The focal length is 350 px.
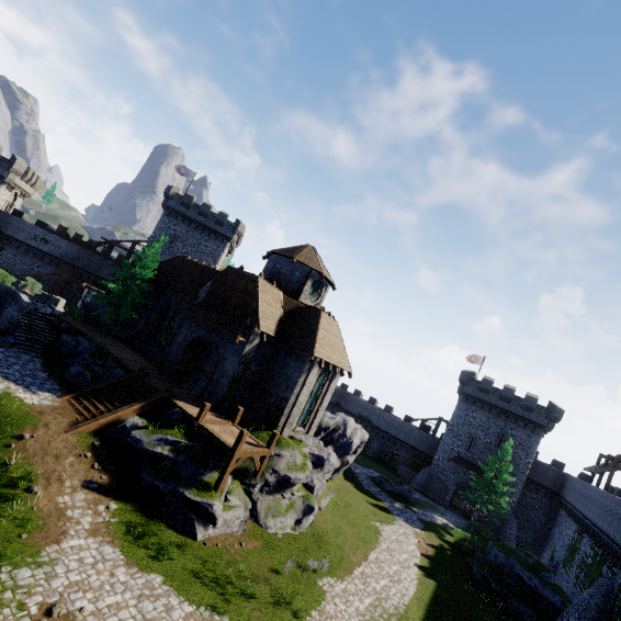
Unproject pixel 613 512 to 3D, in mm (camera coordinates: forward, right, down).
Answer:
(24102, 20624, 13828)

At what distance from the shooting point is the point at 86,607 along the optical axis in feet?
34.0

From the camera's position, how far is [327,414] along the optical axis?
29578 millimetres

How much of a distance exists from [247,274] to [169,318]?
36.2ft

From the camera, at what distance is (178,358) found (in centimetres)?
2415

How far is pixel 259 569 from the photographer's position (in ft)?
50.7

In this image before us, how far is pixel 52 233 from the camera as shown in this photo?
47309mm

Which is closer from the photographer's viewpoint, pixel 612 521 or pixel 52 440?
pixel 52 440

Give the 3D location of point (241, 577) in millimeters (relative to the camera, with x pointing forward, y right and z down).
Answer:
(14710, -2961, 11461)

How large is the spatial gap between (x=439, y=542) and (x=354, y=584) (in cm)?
1628

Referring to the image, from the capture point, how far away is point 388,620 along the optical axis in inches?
658

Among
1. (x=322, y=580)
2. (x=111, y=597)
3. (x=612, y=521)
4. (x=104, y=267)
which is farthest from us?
(x=104, y=267)

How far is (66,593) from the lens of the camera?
10.5 m

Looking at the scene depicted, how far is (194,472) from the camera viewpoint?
56.0 feet

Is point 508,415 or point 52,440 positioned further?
point 508,415

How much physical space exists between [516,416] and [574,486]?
29.9ft

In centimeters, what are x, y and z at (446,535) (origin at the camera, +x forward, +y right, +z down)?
(3258, 1258, 2108)

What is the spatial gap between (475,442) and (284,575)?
37.1 m

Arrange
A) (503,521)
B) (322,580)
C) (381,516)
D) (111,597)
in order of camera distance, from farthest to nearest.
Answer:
(503,521)
(381,516)
(322,580)
(111,597)

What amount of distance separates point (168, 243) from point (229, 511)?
4057cm

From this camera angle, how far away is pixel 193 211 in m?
49.4

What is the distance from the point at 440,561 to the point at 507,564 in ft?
17.1

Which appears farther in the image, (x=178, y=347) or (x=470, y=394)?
(x=470, y=394)
